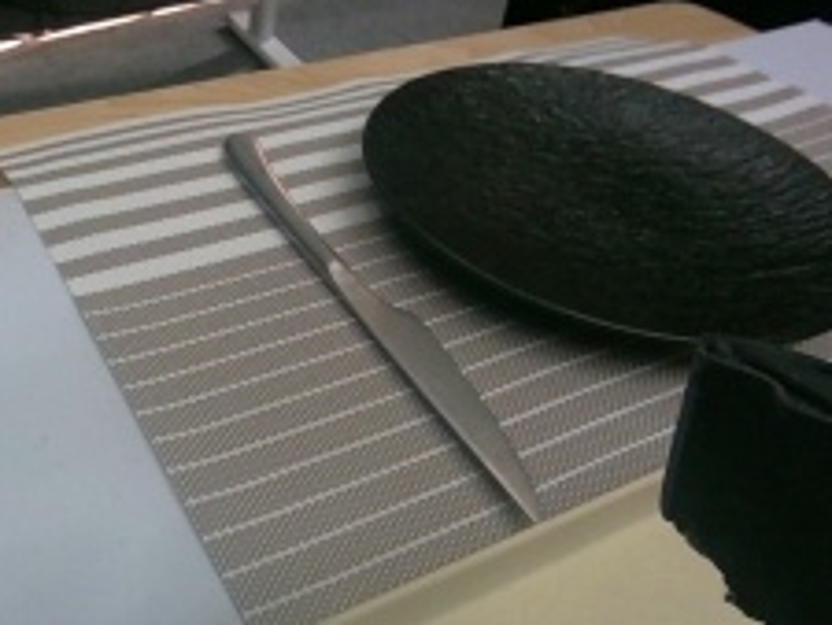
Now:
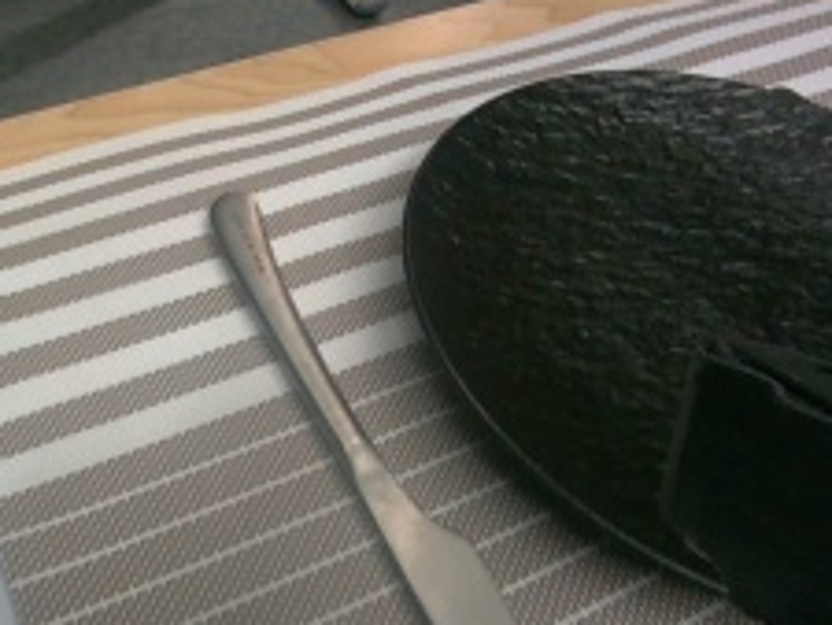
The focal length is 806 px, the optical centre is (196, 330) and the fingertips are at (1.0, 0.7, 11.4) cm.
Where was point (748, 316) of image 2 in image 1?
[607, 203]
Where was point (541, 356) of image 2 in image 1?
[463, 216]
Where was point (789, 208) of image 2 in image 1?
[639, 148]
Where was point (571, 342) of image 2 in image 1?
[482, 211]
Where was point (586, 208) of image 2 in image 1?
[493, 143]
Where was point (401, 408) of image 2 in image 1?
[367, 252]
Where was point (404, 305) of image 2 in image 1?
[367, 198]
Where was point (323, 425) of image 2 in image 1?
[312, 258]
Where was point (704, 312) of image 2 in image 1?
[576, 200]
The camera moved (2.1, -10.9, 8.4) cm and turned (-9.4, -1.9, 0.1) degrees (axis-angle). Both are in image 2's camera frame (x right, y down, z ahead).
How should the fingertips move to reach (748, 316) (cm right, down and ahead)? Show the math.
Same point in image 1: (607, 203)
Lens distortion: small
With the camera's turn undone = (607, 203) rotated by (9.4, 1.9, -0.1) degrees = (659, 58)
Parallax in y = 58 - 316 = -258 px
Pixels from centre = 58 - 330 = -272 px
Depth = (focal length * move down - pixels from centre * move ahead) / parallax = (806 * (-10.9) - (-272) * 8.4) / (-258) = (-8785.4 - (-2284.8)) / (-258) = -6500.6 / (-258) = 25.2 cm
Right of the camera: about 17.4 cm
Down from the camera: about -0.5 cm
Offset = (right, down, depth) - fingertips = (17.4, -0.5, 25.2) - (1.0, 0.7, 11.4) = (16.4, -1.2, 13.8) cm
Is that point where the fingertips would close? no
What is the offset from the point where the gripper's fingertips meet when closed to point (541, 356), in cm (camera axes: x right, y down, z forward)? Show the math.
Same point in image 1: (463, 216)
Lens distortion: small
With the camera's turn undone = (463, 216) rotated by (9.4, 1.9, -0.1) degrees = (504, 74)
Parallax in y = 74 - 356 = -282 px
Pixels from centre = 74 - 330 = -256 px
Depth = (focal length * move down - pixels from centre * move ahead) / parallax = (806 * (-10.9) - (-256) * 8.4) / (-282) = (-8785.4 - (-2150.4)) / (-282) = -6635 / (-282) = 23.5 cm
Right of the camera = (x - centre x) * depth / focal length = (541 - 196) * 23.5 / 806 = 10.1 cm
Down from the camera = (y - centre y) * depth / focal length = (356 - 330) * 23.5 / 806 = 0.8 cm
Offset = (right, down, depth) - fingertips = (10.1, 0.8, 23.5) - (1.0, 0.7, 11.4) = (9.1, 0.1, 12.1) cm
Is that point where the fingertips would close? no
